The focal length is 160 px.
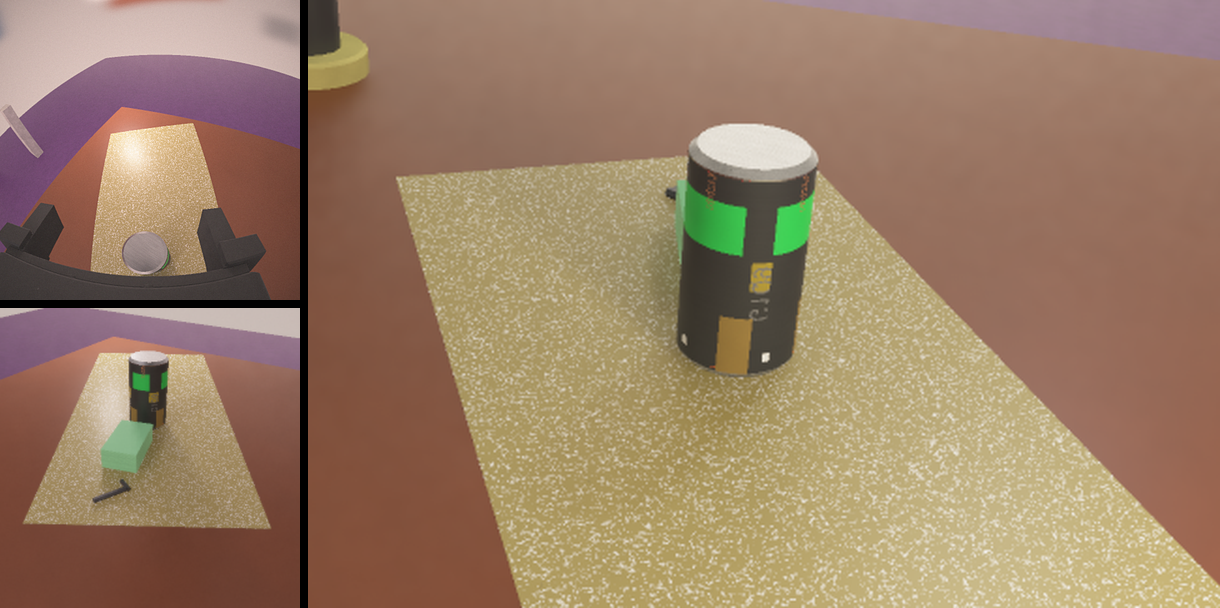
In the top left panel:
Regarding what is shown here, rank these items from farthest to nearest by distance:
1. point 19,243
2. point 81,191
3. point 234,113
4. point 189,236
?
point 234,113 > point 81,191 > point 189,236 > point 19,243

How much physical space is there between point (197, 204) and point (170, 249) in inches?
4.75

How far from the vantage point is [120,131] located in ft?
1.870

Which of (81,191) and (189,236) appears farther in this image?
(81,191)

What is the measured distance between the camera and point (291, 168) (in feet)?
1.136

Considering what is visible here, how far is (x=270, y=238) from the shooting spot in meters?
0.248

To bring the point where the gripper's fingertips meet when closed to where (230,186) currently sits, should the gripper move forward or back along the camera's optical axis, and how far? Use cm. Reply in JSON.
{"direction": "forward", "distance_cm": 26.1}

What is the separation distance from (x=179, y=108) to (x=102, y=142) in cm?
175.2

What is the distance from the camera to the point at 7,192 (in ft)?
5.063

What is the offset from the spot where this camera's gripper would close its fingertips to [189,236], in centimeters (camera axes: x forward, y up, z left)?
(20.2, -13.5, -10.0)

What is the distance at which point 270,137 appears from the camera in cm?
150.8

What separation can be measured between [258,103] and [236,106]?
17.23 inches

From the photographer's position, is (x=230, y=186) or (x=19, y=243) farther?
(x=230, y=186)

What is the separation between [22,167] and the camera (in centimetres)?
182.8

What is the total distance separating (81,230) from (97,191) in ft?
0.382

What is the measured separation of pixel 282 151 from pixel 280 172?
0.298 feet

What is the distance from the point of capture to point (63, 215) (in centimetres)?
37.1

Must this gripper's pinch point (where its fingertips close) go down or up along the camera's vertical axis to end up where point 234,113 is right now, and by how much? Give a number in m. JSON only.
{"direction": "up", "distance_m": 0.536}

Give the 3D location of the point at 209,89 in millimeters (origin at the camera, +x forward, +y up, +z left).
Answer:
(2396, 1011, -989)

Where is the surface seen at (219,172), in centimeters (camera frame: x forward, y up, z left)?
(39.4, -5.9, -18.3)

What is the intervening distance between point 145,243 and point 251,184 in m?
0.311

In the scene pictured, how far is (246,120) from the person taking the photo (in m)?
1.757

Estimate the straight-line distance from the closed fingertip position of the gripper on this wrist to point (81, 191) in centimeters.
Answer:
37.3

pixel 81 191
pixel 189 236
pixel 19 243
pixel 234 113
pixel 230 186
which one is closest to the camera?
pixel 19 243

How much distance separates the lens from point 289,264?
189 millimetres

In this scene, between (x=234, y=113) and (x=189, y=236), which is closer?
(x=189, y=236)

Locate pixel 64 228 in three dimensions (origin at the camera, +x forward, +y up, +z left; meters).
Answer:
(0.344, -0.206, 0.225)
